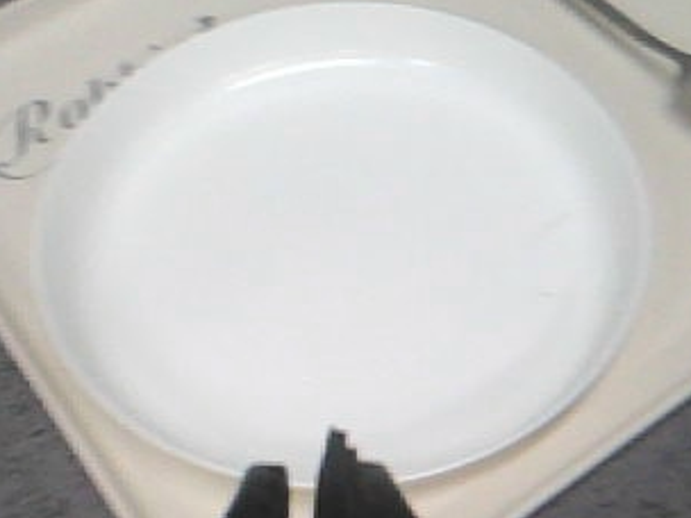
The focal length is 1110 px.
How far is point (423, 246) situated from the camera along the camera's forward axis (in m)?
0.350

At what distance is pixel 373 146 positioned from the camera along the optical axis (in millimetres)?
377

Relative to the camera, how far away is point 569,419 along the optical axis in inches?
12.22

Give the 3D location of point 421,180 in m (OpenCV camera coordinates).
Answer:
(0.025, -0.026, 0.366)

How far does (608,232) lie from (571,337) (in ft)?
0.123

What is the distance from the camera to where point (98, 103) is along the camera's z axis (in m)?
0.374

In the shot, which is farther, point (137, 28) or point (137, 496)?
point (137, 28)

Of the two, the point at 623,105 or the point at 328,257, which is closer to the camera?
the point at 328,257

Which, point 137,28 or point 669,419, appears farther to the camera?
point 137,28

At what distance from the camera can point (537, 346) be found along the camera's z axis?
32.4 centimetres

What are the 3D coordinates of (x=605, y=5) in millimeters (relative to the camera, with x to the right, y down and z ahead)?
(92, -90, 402)

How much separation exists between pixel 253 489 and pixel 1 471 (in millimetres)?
229

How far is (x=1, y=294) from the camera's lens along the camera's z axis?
1.157 feet

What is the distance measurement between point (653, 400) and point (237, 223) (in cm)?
14.0

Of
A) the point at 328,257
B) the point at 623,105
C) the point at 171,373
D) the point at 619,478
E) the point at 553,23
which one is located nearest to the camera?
the point at 619,478

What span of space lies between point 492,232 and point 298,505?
109mm

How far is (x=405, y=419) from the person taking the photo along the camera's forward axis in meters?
0.314

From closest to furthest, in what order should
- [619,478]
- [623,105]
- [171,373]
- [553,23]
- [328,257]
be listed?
[619,478]
[171,373]
[328,257]
[623,105]
[553,23]

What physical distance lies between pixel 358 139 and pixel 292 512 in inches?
5.46

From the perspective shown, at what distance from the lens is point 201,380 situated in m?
0.327

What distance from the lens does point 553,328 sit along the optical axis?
327 mm

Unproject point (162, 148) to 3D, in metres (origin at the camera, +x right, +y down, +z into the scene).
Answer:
(-0.063, -0.038, 0.381)

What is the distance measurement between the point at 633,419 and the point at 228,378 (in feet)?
0.378
